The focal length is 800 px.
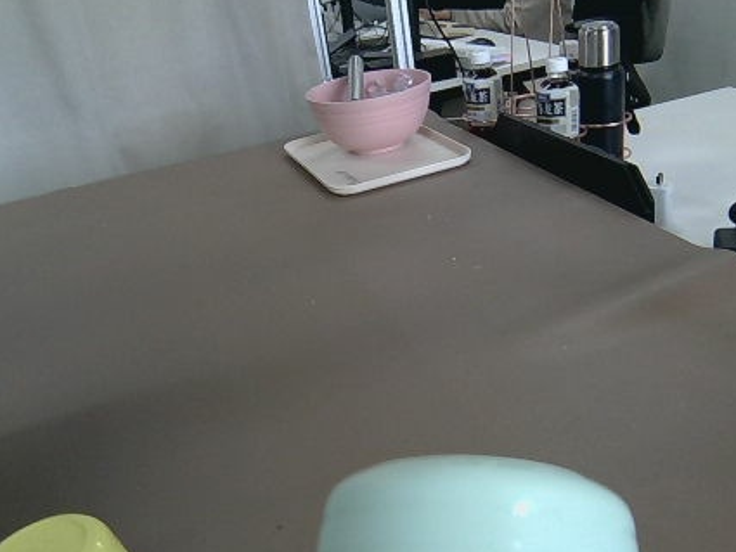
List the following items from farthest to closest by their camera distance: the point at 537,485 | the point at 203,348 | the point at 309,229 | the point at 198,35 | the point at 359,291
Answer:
the point at 198,35
the point at 309,229
the point at 359,291
the point at 203,348
the point at 537,485

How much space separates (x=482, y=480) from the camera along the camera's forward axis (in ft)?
0.425

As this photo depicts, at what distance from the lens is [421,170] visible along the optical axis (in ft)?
3.738

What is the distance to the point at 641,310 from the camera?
2.320ft

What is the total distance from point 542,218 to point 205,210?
19.24 inches

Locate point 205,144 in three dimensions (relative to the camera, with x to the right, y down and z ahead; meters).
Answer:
(-0.395, -0.318, 1.977)

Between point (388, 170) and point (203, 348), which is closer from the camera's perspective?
point (203, 348)

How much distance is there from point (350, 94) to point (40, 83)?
0.898 m

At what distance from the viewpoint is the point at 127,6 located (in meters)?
1.829

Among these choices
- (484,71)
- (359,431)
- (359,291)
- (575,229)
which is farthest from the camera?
(484,71)

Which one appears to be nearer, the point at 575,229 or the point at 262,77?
the point at 575,229

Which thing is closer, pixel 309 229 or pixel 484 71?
pixel 309 229

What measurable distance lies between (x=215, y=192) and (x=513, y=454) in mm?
785

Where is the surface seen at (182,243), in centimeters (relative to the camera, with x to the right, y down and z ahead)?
(-24.1, -4.2, 105.2)

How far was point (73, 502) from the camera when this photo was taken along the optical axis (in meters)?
0.588

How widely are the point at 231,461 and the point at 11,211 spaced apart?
0.871m

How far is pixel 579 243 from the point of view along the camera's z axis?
85.9 cm

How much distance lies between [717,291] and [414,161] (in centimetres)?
56.4

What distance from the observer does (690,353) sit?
63.3 cm

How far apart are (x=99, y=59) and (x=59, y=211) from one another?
28.07 inches

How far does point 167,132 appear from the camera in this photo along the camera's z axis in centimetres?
193.9

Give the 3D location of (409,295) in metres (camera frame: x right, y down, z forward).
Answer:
(0.042, 0.020, 0.813)

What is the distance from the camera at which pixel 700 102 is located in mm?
1625
